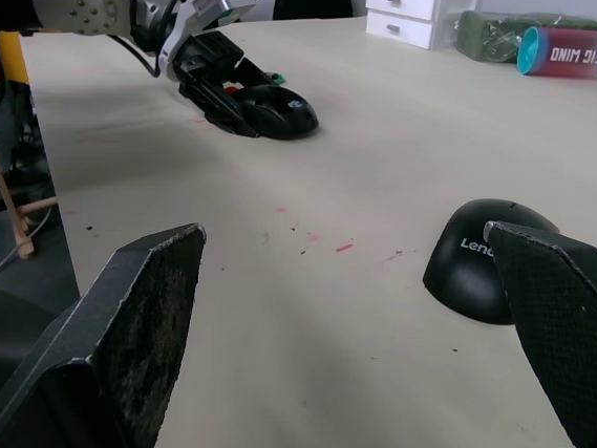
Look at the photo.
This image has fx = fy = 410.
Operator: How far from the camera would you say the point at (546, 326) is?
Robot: I'd say 7.8 centimeters.
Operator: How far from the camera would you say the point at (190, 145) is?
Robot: I'd say 33.8 centimeters.
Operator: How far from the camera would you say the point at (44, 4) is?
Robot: I'd say 33.3 centimeters.
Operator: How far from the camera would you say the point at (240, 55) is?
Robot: I'd say 38.7 centimeters.
